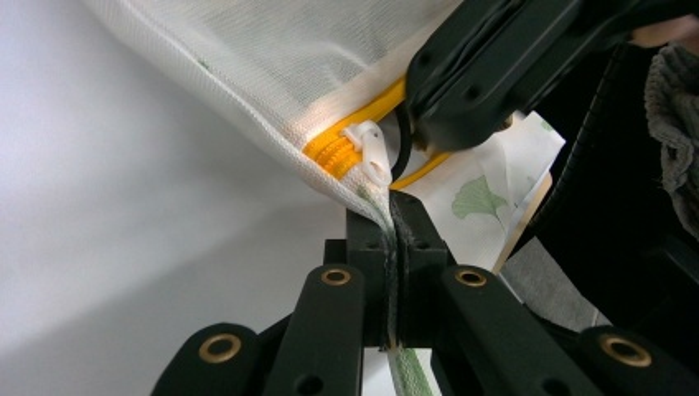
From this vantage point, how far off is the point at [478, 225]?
23.1 cm

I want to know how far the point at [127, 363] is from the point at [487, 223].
20.8 cm

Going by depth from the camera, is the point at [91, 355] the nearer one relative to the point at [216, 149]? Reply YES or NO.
YES

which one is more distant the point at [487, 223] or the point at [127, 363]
the point at [487, 223]

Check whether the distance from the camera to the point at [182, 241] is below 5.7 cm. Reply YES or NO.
NO

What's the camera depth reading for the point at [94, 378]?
9.7 cm

